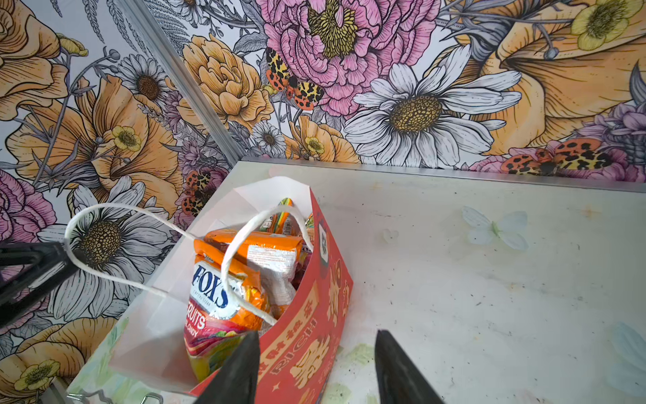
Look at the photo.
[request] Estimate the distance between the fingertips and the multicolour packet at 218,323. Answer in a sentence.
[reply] The multicolour packet at 218,323 is located 14.8 centimeters from the end effector's fingertips.
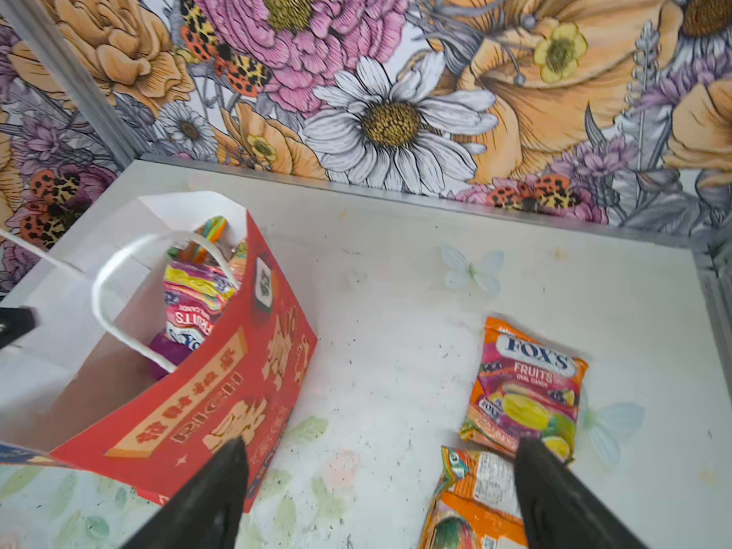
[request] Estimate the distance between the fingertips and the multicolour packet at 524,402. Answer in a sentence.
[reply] The multicolour packet at 524,402 is located 37.8 centimeters from the end effector's fingertips.
